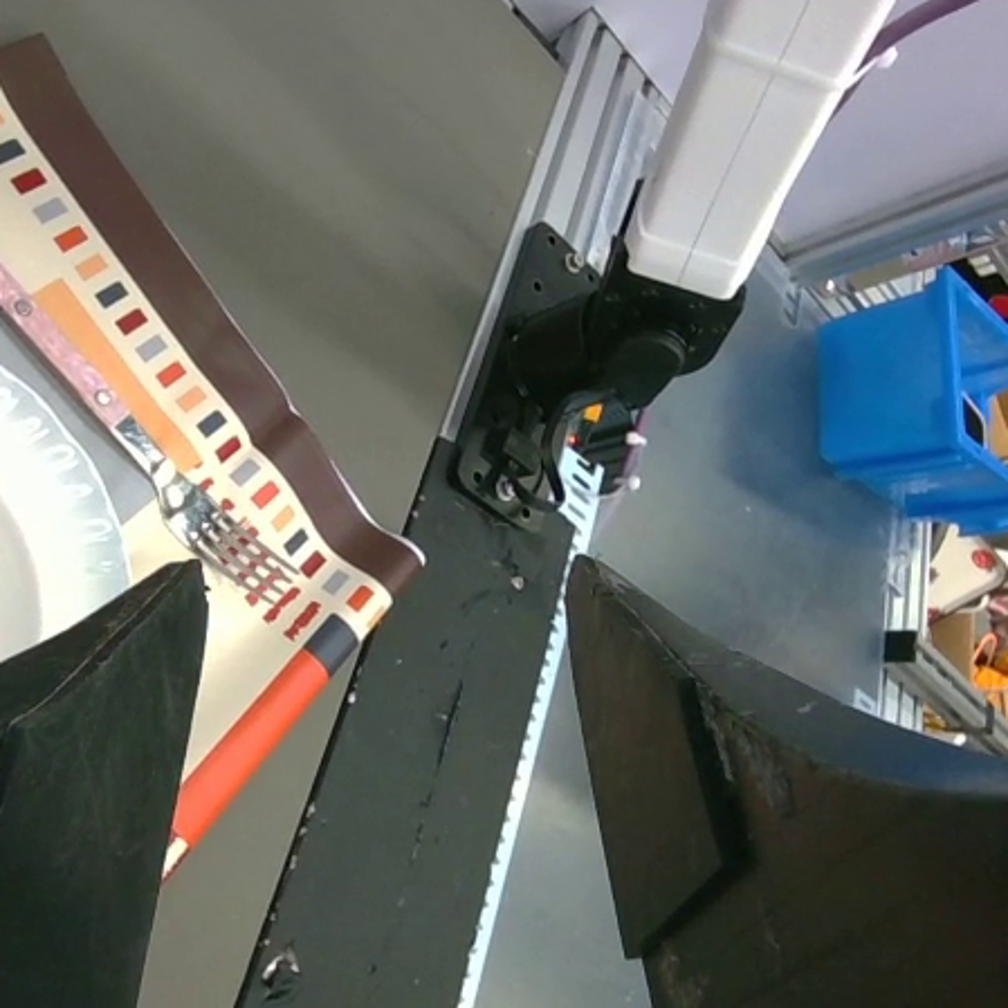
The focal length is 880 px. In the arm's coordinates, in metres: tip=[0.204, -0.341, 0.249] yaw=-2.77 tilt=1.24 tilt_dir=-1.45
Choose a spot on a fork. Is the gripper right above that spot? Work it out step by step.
Fork: pixel (223, 542)
Where the gripper would land: (23, 660)
Error right in the image: about 0.079 m
Error up in the image: about 0.055 m
Image right, in the arm's axes = (cos(yaw), sin(yaw)) = (cos(-2.77), sin(-2.77)) = (-0.932, -0.363)
Image up, in the arm's axes = (-sin(yaw), cos(yaw)) = (0.363, -0.932)
Move = error right * image right + error up * image up = 0.079 * (-0.932, -0.363) + 0.055 * (0.363, -0.932) = (-0.054, -0.080) m
Goal = tip + move = (0.204, -0.341) + (-0.054, -0.080) = (0.150, -0.421) m
Distance to move = sqrt((-0.054)^2 + (-0.080)^2) = 0.097 m
Lined up (within 0.02 m)? 0.097 >= 0.02, so no
